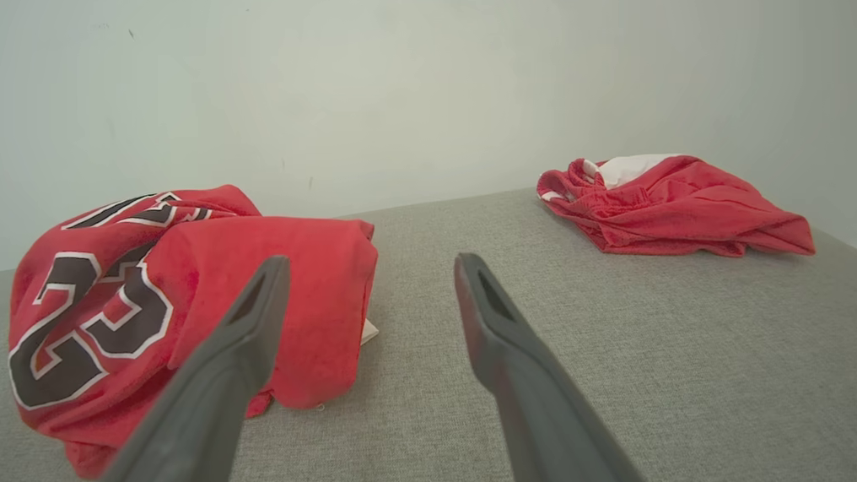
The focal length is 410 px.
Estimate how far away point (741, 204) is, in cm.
28.7
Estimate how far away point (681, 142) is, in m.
0.60
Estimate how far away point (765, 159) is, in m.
0.61
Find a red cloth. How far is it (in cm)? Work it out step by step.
Pixel: (133, 276)
Opposite edges: (10, 370), (376, 252)
Apparent size = √((376 − 10)² + (370 − 252)²) = 385 px
Physical size ≈ 18.3 cm
Depth = focal length × physical size ÷ apparent size = 410 × 18.3 ÷ 385 = 19.5 cm
